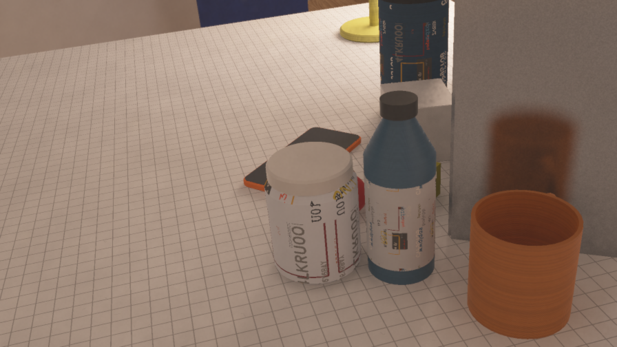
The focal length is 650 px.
In this image, the spot at [329, 52] is behind the bottle seen at [400, 193] by roughly 0.603m.
The distance of the mug seen at [523, 273] from the bottle seen at [400, 193] is about 0.111m.
The mug seen at [523, 273] appears at a camera distance of 0.467m.
The distance between the camera and the jar seen at [313, 212] comes out to 0.530m.
